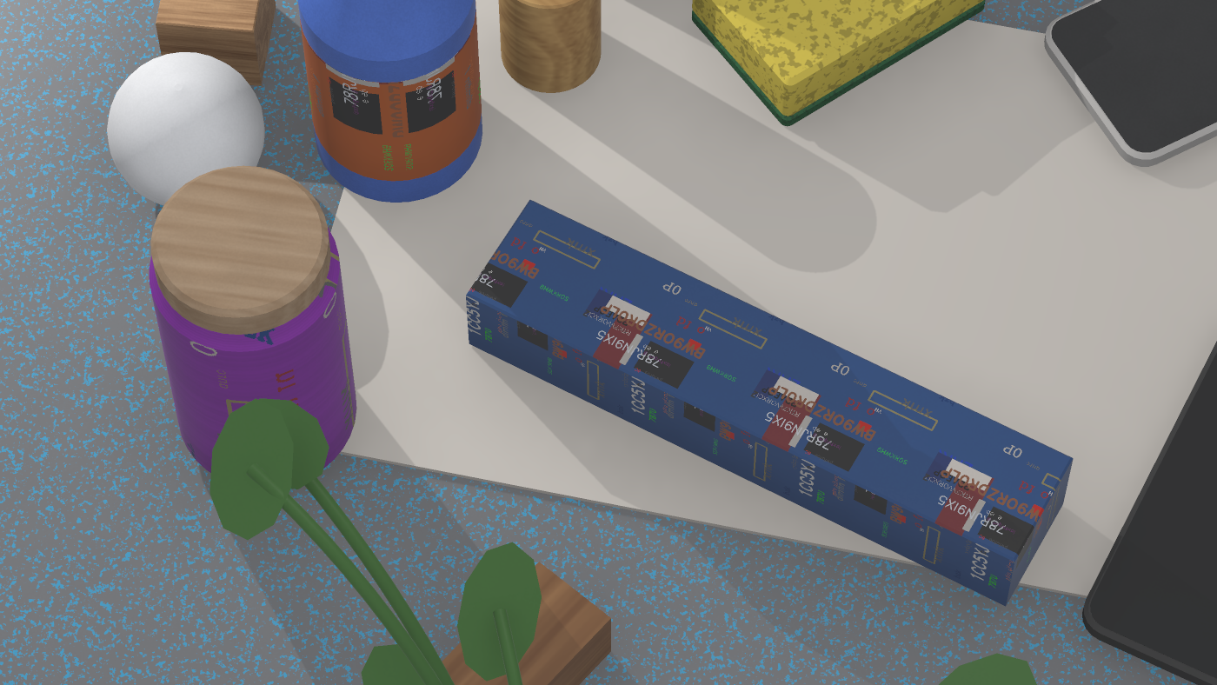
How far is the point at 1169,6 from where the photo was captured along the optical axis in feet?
4.723

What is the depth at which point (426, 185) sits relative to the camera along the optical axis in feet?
4.595

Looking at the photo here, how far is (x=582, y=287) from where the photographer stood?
1.347 m

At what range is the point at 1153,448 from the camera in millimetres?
1356

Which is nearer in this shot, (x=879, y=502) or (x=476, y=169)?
(x=879, y=502)

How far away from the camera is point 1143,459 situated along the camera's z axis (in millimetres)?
1354

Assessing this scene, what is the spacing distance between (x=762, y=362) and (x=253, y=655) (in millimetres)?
203

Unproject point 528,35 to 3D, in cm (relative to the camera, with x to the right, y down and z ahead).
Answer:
(-2.9, -11.2, 139.9)

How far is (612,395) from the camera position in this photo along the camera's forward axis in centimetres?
135.0

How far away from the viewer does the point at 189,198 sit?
126.3 centimetres

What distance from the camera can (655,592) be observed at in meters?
1.330

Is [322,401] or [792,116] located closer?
[322,401]

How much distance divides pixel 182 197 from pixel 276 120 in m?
0.168

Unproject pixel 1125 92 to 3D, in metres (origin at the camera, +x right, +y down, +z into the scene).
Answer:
(0.191, -0.092, 1.420)

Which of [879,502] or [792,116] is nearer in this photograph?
[879,502]

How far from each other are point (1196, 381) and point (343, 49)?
323 mm

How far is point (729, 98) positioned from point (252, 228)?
242 mm
